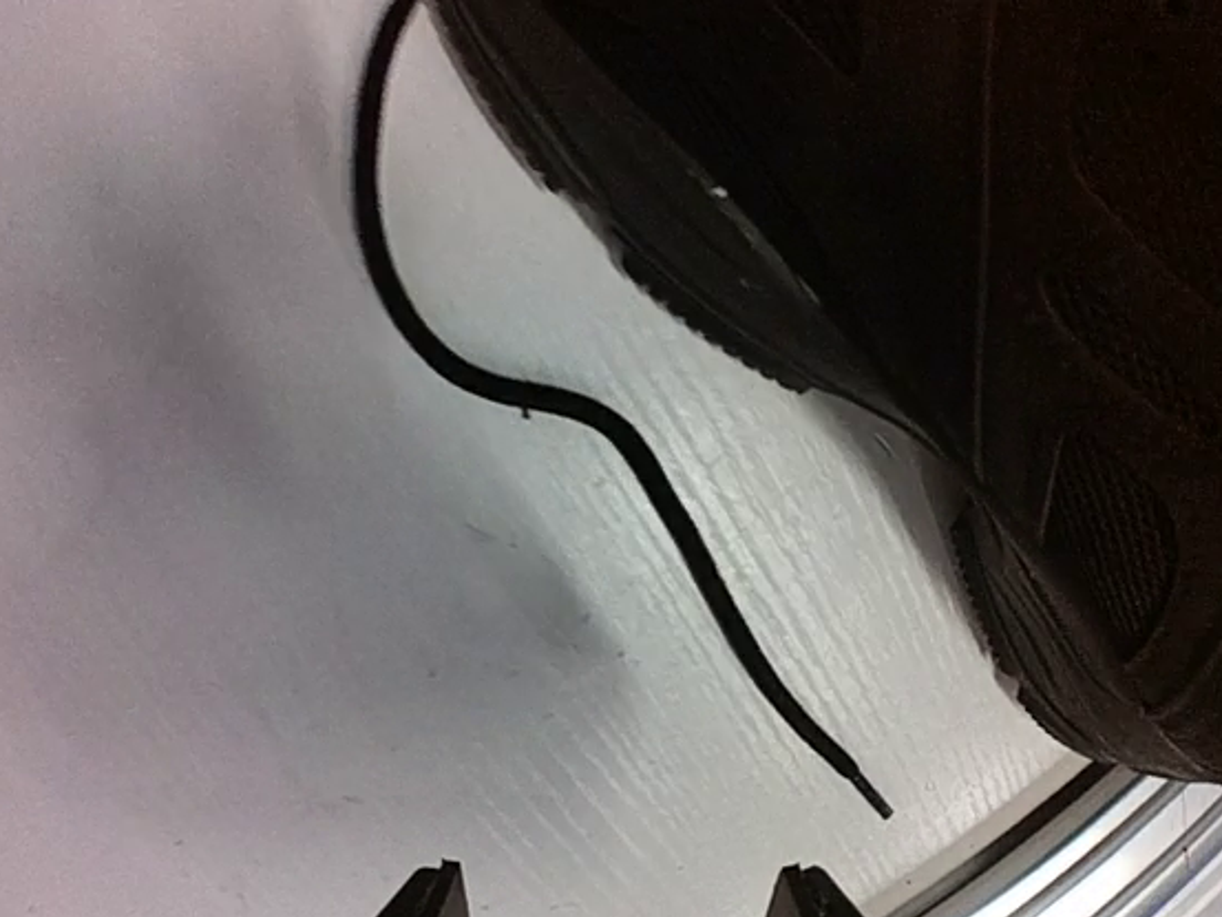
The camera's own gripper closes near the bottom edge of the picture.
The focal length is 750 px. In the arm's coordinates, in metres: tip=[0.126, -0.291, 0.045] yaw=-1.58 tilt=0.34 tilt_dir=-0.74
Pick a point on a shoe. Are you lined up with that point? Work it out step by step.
Shoe: pixel (1041, 230)
Going straight down, the gripper lands at: (574, 738)
Offset right in the image: about 0.039 m
Offset up in the image: about 0.085 m
Image right, in the arm's axes = (cos(yaw), sin(yaw)) = (cos(-1.58), sin(-1.58)) = (-0.009, -1.000)
Image up, in the arm's axes = (-sin(yaw), cos(yaw)) = (1.000, -0.009)
Move = offset right * image right + offset up * image up = 0.039 * (-0.009, -1.000) + 0.085 * (1.000, -0.009) = (0.085, -0.040) m
Goal = tip + move = (0.126, -0.291) + (0.085, -0.040) = (0.211, -0.331) m
Length of the move = sqrt(0.085^2 + (-0.040)^2) = 0.094 m
Lined up (within 0.02 m)? 0.094 >= 0.02, so no
